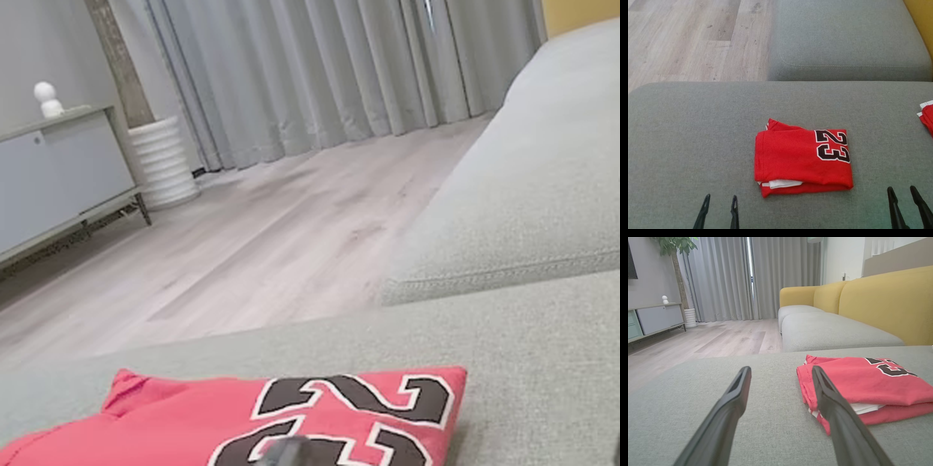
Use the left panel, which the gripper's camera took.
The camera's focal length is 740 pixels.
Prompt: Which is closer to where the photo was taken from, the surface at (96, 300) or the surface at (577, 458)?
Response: surface at (577, 458)

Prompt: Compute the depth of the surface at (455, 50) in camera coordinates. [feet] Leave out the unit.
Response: 12.4

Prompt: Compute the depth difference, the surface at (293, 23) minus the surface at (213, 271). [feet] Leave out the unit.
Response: 5.6

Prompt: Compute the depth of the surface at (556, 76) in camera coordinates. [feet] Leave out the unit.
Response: 5.1

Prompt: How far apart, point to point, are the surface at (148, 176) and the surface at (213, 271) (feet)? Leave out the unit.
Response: 4.3

